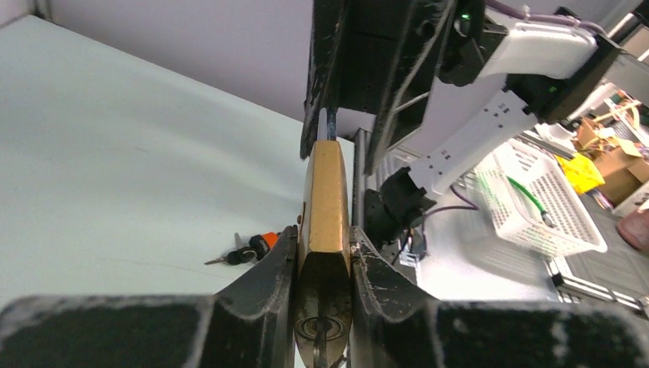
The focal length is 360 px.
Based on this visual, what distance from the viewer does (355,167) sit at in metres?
0.800

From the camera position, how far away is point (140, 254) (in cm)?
48.6

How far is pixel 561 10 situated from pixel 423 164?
0.268 meters

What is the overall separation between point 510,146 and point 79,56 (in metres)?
1.076

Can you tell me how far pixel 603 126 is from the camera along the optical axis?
3.761 metres

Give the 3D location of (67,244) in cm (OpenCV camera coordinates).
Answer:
(-32.8, 7.7, 45.8)

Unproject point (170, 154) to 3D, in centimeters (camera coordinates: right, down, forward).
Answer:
(-26.4, -5.1, 62.0)

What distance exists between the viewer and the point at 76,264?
446 mm

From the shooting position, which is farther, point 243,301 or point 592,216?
point 592,216

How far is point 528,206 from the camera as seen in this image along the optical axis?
3.199 feet

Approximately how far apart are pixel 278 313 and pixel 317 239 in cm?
2.6

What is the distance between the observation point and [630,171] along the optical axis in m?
3.080

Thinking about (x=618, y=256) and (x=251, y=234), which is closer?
(x=251, y=234)

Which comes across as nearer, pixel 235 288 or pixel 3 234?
pixel 235 288

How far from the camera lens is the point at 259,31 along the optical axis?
0.749m

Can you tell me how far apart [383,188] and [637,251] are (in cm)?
347.2

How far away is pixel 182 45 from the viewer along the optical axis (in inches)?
30.82
